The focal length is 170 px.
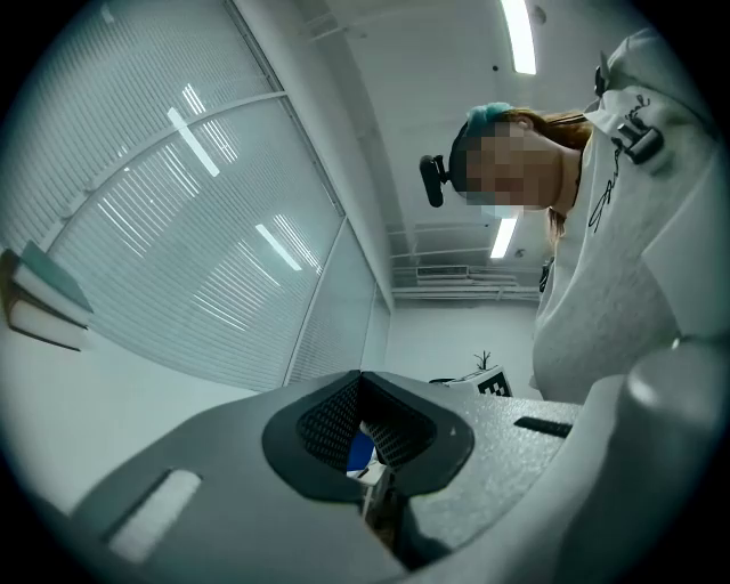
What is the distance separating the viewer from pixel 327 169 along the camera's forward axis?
46.74 inches

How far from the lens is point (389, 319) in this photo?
3.209 m

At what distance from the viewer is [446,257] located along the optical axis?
3.046m

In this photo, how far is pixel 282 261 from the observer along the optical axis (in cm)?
87.8

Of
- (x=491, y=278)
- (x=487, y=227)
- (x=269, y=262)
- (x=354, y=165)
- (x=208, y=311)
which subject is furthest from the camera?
(x=491, y=278)

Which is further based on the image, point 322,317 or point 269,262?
point 322,317

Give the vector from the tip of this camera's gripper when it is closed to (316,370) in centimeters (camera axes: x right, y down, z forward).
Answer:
(-32.8, 53.3, 99.7)

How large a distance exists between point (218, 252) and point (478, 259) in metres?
3.600

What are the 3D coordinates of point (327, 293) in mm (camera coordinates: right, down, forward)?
(-261, 58, 1279)

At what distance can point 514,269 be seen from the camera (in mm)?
2714

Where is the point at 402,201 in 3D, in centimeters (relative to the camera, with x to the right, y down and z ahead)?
(58.7, -126.2, 237.7)

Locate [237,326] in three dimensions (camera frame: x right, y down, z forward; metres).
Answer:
(-0.530, 0.174, 0.630)

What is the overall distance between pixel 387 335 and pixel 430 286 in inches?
47.66

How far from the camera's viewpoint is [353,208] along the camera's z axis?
1.678m

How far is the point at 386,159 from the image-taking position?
1.943 meters

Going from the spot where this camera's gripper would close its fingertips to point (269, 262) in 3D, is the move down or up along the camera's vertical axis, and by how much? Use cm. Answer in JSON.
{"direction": "up", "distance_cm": 17.0}

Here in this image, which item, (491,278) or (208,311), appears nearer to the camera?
(208,311)

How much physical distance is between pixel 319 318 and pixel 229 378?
0.679 m

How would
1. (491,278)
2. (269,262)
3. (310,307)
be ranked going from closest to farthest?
1. (269,262)
2. (310,307)
3. (491,278)

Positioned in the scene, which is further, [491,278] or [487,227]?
[491,278]

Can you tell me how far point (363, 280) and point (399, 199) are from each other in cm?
138.4

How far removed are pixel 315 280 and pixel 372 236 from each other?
131.4cm

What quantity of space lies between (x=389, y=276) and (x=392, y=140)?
7.029 feet

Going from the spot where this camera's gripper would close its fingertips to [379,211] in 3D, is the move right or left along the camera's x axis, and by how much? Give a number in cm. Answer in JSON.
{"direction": "right", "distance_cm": 24.9}

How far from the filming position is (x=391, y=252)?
3272 mm

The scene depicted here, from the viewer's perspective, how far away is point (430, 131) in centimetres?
150.0

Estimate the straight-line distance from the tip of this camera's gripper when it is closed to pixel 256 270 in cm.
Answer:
80.5
